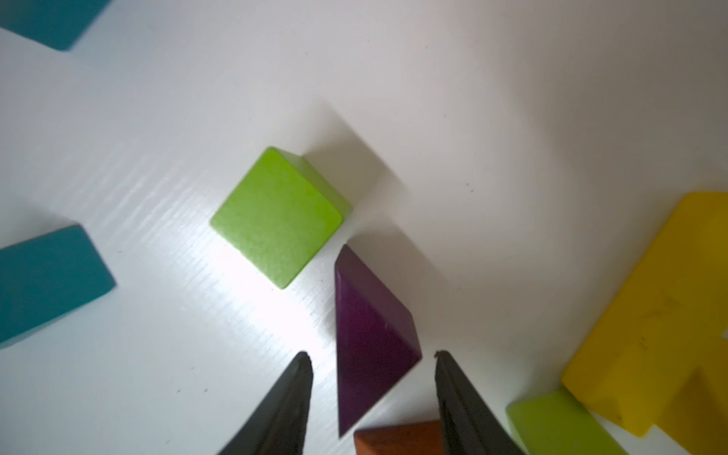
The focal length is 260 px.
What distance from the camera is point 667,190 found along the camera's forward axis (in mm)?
108

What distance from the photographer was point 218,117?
9.9 cm

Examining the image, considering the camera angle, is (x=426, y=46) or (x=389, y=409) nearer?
(x=426, y=46)

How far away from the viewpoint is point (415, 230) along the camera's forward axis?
109mm

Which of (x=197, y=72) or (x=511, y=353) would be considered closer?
(x=197, y=72)

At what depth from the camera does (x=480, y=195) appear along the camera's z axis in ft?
0.350

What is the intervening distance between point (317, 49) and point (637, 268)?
0.523 ft

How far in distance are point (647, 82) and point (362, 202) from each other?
122 millimetres

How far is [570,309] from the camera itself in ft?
0.379

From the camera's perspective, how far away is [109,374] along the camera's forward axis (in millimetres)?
114

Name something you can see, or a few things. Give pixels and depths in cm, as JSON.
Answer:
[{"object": "purple wedge", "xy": [371, 338], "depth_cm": 8.4}, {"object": "green cube", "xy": [275, 217], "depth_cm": 7.7}]

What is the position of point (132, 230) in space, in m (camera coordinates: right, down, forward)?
(-0.098, 0.003, 0.105)

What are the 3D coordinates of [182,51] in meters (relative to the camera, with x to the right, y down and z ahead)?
(-0.070, -0.060, 0.095)

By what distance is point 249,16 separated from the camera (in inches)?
3.72

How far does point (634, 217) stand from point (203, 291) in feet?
0.617

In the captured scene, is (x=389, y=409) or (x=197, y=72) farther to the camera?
(x=389, y=409)

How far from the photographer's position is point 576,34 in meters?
0.099

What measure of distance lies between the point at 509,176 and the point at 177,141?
13.4 cm
